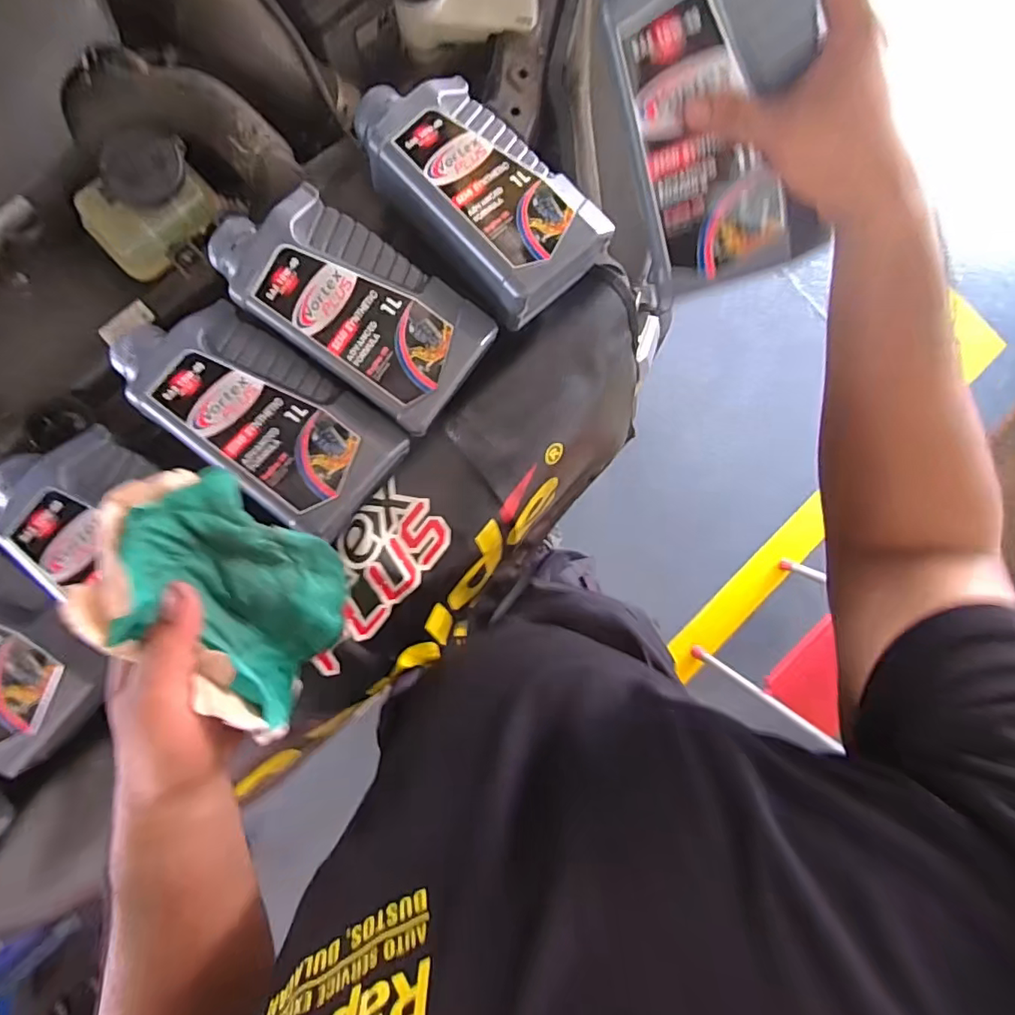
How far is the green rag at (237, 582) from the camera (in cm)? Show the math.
Edge pixels: (102, 502), (334, 647)
Actual size ≈ 15.3 cm
Size in pixels = √((334 - 102)² + (647 - 502)²) = 274 px
Focal length ≈ 540 px
Depth = focal length · actual size / size in pixels = 540 · 15.3 / 274 = 30.2 cm
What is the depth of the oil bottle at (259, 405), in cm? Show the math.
Edge pixels: (142, 326), (368, 496)
Actual size ≈ 23.0 cm
Size in pixels = √((368 - 142)² + (496 - 326)²) = 283 px
Depth = focal length · actual size / size in pixels = 540 · 23.0 / 283 = 43.9 cm
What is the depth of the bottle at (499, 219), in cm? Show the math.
Edge pixels: (374, 87), (567, 290)
Actual size ≈ 23.7 cm
Size in pixels = √((567 - 374)² + (290 - 87)²) = 280 px
Depth = focal length · actual size / size in pixels = 540 · 23.7 / 280 = 45.7 cm
